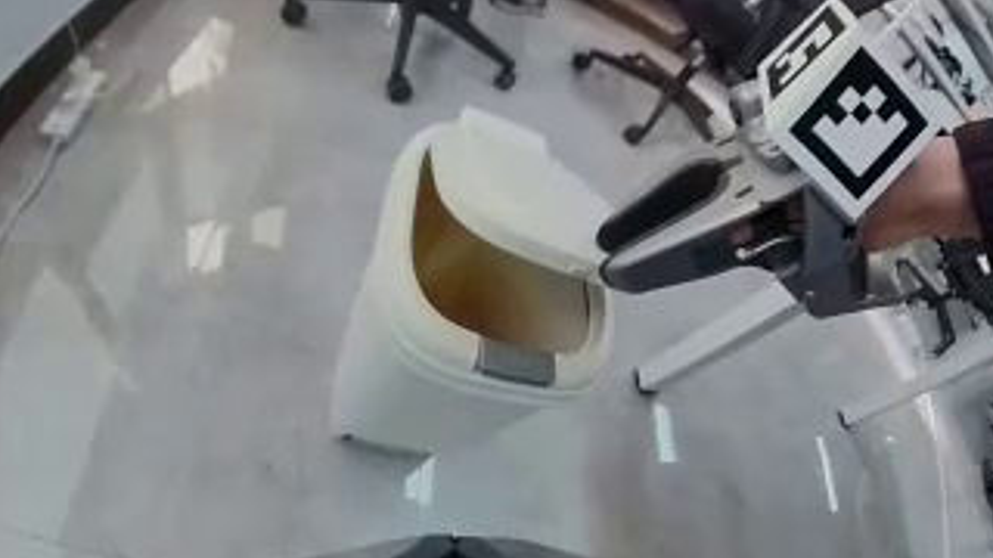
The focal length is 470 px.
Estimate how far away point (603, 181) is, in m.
1.22
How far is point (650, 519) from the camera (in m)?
0.77
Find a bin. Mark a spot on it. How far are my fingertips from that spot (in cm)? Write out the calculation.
Where the fingertips would meet: at (473, 523), depth ~ 11.0 cm
Bin: at (457, 364), depth ~ 34.0 cm
Ahead = object depth - fingertip depth = 34.0 - 11.0 = 23.0 cm
Right of the fingertips ~ 0.4 cm
Down from the fingertips ~ -1.3 cm
Total distance = sqrt(ahead**2 + right**2 + down**2) = sqrt(23.0**2 + 0.4**2 + (-1.3)**2) = 23.0 cm
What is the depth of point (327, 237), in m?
0.80
